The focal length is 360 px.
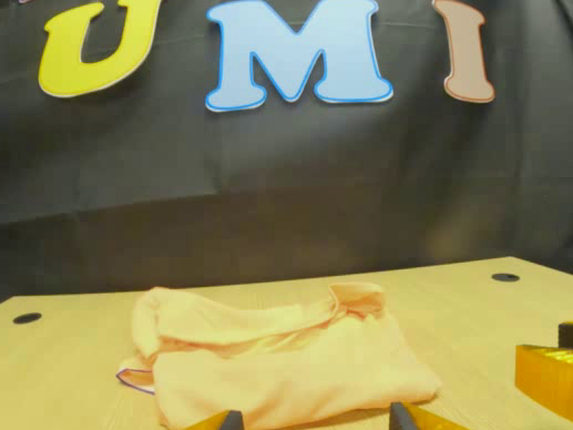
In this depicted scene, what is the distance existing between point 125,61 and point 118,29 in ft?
0.423

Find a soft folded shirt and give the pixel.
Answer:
(283,358)

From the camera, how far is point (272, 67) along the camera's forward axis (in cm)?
68.1

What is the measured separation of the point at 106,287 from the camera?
27.08 inches

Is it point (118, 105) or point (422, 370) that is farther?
point (118, 105)

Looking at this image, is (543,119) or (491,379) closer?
(491,379)

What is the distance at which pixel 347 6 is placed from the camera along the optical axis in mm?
680

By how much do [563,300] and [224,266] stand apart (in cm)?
62.9

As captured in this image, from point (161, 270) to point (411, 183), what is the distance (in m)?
0.560

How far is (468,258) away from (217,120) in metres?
0.646

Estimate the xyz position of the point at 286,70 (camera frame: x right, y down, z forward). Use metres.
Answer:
(-0.004, -0.342, 0.682)

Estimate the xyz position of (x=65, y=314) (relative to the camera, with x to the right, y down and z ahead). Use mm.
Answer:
(-406, 189, 532)

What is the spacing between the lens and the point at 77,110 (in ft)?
2.213

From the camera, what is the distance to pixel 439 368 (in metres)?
0.308

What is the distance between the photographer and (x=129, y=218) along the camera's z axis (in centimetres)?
68.2

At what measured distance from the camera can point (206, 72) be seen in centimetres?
68.7

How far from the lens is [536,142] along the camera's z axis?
2.307 feet

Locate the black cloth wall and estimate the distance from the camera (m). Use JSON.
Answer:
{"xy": [266, 171], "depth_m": 0.690}

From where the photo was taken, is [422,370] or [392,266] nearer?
[422,370]
